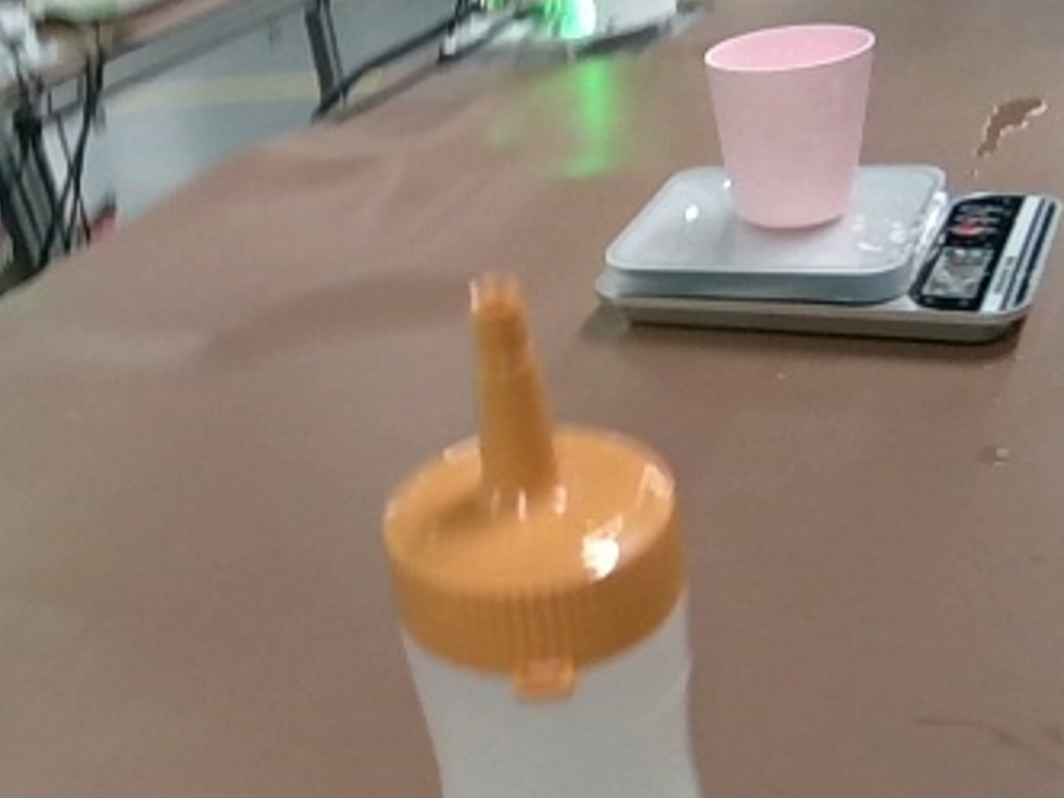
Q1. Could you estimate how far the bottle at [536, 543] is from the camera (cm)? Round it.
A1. 21 cm

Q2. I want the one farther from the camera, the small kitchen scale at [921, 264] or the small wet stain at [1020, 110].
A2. The small wet stain

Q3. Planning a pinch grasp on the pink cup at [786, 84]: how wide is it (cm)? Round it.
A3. 7 cm

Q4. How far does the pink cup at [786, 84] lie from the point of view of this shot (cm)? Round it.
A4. 57 cm

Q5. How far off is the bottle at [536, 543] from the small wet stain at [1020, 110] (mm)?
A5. 754 mm

